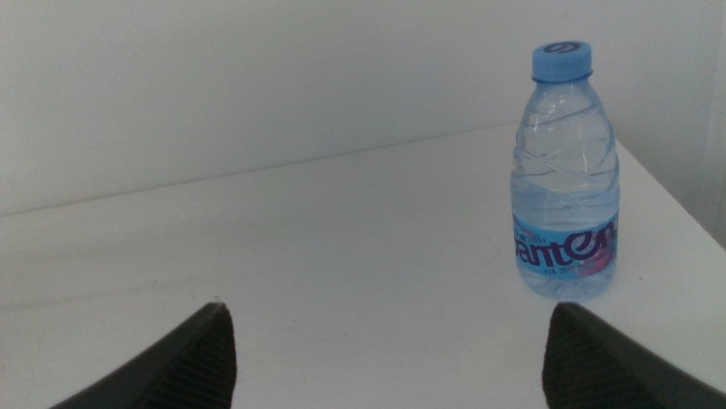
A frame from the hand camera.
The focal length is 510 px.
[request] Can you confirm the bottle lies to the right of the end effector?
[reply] Yes.
